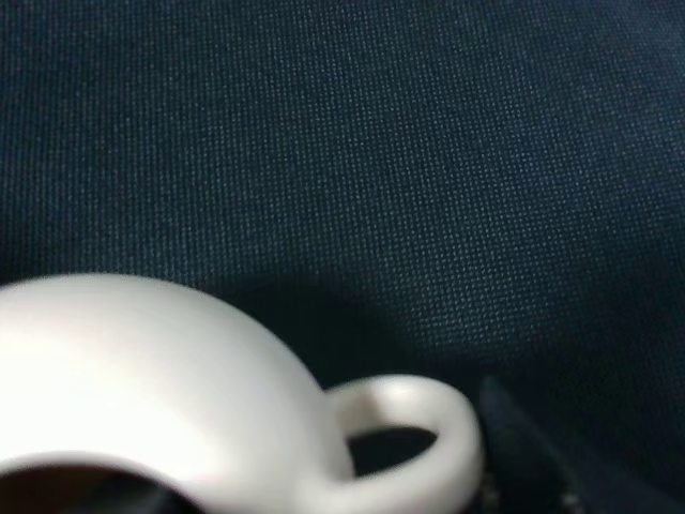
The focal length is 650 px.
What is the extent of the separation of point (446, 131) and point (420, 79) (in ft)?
0.064

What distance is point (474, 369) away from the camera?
0.559ft

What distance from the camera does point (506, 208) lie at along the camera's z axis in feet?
0.617

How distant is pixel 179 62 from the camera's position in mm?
200

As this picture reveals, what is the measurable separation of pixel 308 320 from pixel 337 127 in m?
0.060

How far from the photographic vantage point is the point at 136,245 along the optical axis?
7.02 inches

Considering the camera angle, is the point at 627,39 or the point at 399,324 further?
the point at 627,39

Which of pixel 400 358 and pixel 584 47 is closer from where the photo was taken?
pixel 400 358

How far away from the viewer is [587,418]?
16.7cm

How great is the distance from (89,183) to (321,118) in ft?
0.227

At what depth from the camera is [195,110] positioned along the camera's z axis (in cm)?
19.5

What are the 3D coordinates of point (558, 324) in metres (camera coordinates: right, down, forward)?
(0.058, 0.019, 0.176)

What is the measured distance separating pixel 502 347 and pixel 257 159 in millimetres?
87

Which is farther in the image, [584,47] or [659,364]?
[584,47]

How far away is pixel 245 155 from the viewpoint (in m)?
0.190

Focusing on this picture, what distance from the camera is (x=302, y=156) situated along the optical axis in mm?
191

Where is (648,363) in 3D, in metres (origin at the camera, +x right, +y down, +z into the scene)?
(0.081, 0.029, 0.173)

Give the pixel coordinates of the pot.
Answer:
(151,375)
